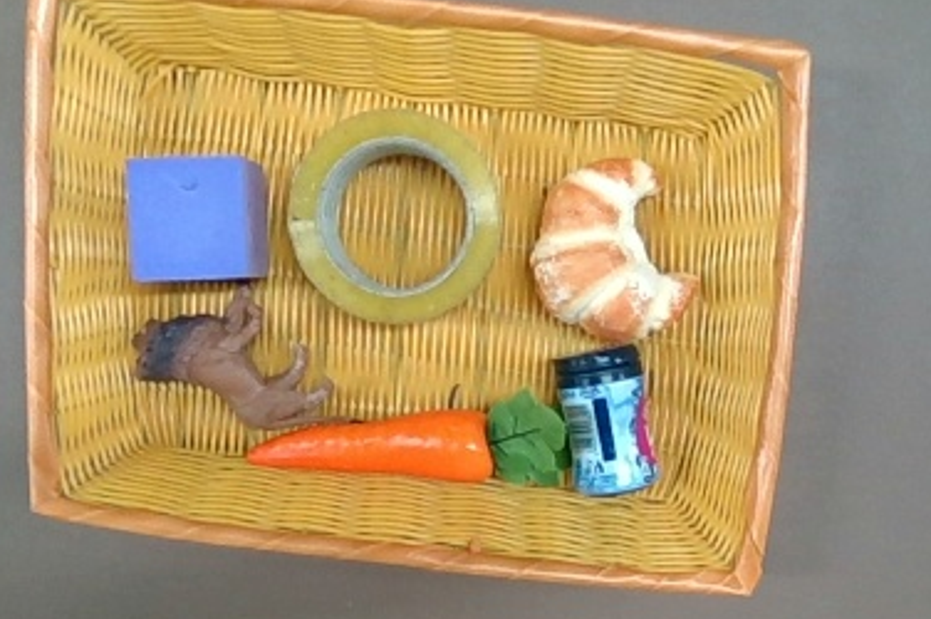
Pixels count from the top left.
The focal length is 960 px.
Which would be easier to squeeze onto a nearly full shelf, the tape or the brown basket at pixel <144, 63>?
the tape
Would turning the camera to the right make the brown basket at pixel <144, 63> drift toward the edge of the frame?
yes
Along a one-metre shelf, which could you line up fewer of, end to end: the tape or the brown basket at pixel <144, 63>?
the brown basket
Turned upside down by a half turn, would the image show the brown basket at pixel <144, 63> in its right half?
yes
